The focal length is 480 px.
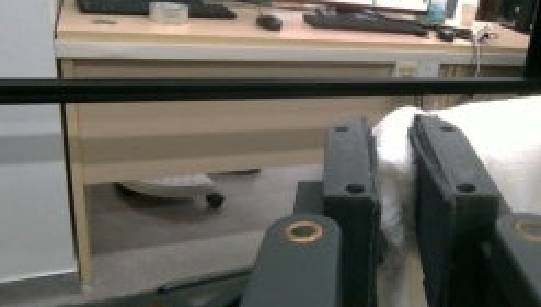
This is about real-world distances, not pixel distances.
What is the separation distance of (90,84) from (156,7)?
1.509ft

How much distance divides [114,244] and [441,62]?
1.217 meters

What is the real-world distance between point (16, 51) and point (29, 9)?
3.81 inches

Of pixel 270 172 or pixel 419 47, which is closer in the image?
pixel 419 47

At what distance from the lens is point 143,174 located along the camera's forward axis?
139.4cm

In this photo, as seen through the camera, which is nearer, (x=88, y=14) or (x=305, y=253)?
(x=305, y=253)

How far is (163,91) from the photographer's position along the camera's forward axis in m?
0.954

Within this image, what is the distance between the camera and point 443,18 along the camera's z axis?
188.5 cm

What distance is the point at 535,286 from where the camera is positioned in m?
0.054

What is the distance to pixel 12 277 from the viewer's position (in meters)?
1.359

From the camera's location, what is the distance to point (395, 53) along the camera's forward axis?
142.8 centimetres

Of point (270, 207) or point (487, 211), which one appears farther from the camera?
point (270, 207)

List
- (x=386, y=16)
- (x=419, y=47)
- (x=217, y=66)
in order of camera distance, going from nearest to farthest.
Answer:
1. (x=217, y=66)
2. (x=419, y=47)
3. (x=386, y=16)

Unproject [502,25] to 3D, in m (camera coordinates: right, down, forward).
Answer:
(1.123, -0.621, 2.139)

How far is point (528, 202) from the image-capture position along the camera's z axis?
11.4 cm

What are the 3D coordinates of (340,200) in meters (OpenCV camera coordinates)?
(0.012, 0.008, 0.079)

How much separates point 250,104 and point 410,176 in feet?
4.343

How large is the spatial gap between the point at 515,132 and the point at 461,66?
1563 mm

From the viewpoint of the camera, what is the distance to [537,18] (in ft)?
4.026

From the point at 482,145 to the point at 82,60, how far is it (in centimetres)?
119.4

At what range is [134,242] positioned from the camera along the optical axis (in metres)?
1.657

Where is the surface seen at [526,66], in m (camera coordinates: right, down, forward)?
(0.751, -0.253, 1.291)

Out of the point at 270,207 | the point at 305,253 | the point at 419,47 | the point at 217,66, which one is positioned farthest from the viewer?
the point at 270,207
